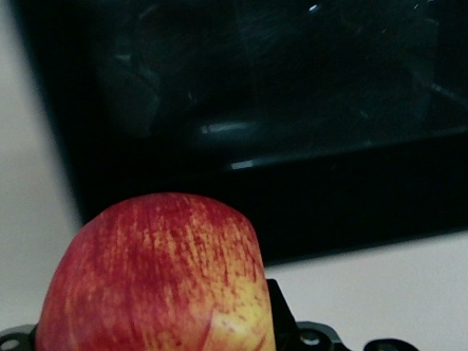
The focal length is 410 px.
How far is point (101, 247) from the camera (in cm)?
11.4
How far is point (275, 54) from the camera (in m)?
0.281
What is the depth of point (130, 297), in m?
0.097
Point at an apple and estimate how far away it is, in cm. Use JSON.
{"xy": [156, 306], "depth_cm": 9.5}
